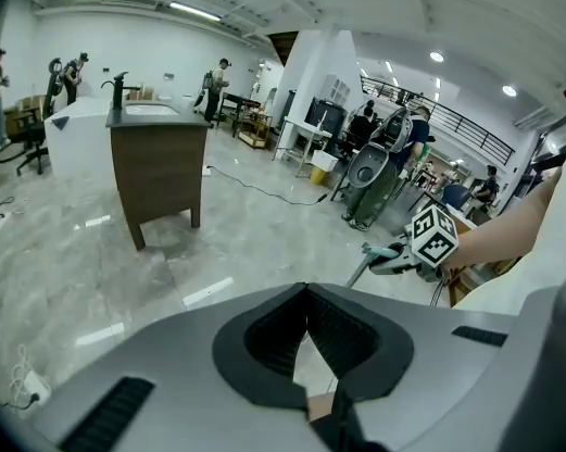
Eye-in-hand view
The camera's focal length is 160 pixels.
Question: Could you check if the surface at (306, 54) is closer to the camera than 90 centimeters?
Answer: no

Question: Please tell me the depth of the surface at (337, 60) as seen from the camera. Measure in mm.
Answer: 2703 millimeters

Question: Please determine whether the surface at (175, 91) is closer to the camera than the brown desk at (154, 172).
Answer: no

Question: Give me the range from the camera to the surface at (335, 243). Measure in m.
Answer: 1.538 meters

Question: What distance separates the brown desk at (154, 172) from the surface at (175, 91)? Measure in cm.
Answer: 474.8 centimeters

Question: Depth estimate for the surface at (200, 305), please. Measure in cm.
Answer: 80.4 centimeters

